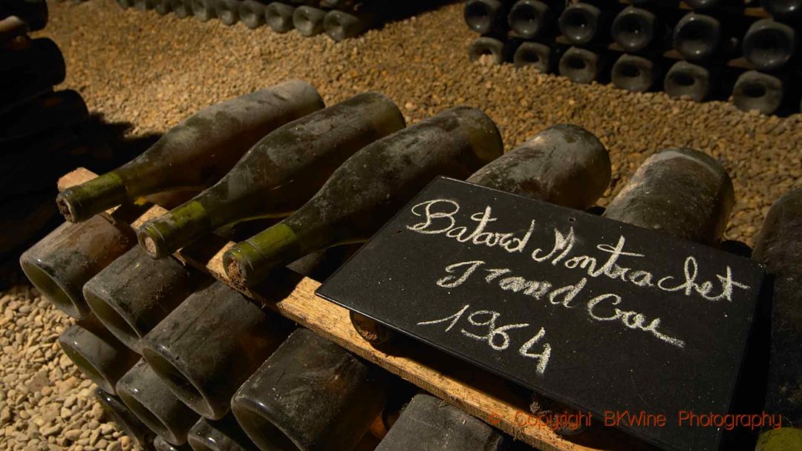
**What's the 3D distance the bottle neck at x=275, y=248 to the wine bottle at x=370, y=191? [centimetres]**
12.0 centimetres

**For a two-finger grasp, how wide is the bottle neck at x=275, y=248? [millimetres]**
30 millimetres

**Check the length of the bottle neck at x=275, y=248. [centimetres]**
8.3 centimetres

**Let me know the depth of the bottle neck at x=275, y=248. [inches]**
21.7 inches

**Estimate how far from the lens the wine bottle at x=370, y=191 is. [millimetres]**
641 millimetres

